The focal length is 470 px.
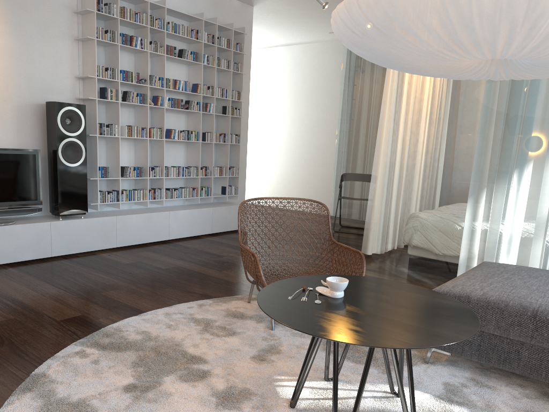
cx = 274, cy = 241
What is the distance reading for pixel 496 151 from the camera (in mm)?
3175

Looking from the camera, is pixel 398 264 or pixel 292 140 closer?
pixel 398 264

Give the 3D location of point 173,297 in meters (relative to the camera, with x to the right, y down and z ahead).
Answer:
(-0.70, 0.39, 3.28)

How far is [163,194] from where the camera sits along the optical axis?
16.7 feet

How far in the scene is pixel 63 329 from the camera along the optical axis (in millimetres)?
2640

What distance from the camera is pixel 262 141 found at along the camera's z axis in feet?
28.2

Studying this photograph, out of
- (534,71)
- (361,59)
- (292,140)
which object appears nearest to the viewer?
(534,71)

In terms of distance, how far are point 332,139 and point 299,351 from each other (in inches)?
226

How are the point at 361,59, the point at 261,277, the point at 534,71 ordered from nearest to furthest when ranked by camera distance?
1. the point at 534,71
2. the point at 261,277
3. the point at 361,59

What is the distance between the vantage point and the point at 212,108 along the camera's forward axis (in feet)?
18.0

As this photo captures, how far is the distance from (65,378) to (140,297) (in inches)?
46.6

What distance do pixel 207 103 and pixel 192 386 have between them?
402 cm

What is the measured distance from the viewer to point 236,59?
579 cm

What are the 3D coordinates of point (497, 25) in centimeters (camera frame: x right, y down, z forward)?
(74, -72, 157)

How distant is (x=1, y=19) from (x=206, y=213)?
8.61 feet

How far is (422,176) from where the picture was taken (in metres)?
3.51

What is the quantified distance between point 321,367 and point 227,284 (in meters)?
1.48

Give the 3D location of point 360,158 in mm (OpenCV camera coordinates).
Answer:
(686, -667, 3805)

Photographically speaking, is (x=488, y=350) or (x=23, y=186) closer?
(x=488, y=350)

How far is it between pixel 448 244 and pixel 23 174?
3.45m

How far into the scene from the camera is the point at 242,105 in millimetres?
6156

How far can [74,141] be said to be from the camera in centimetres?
412

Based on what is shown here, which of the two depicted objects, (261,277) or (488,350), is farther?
(261,277)
